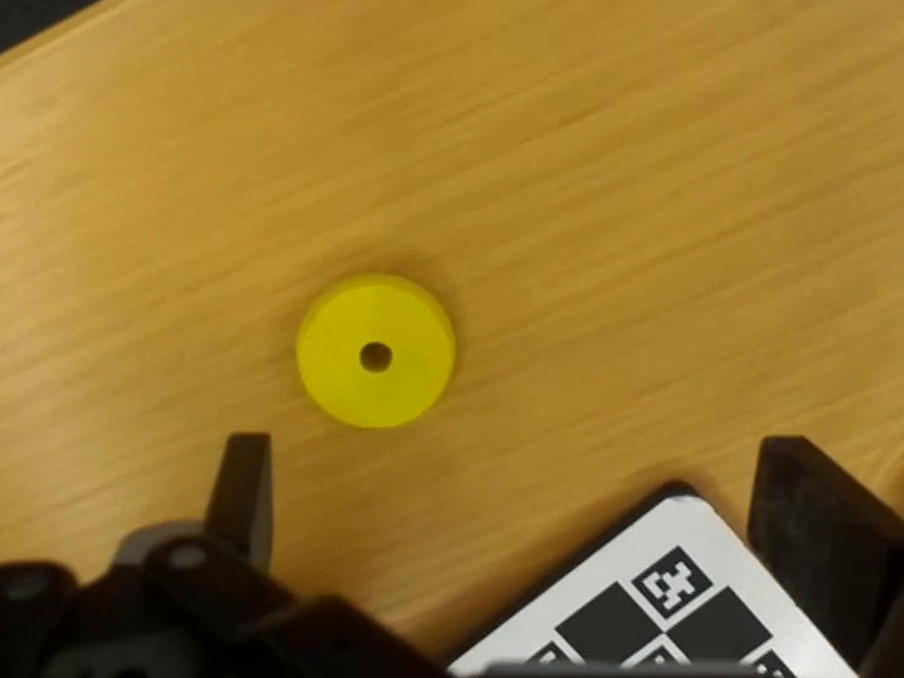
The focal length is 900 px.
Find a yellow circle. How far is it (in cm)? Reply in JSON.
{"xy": [345, 352], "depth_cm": 20.4}
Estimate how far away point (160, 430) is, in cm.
22.5
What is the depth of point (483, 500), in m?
0.228
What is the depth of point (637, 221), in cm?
20.6
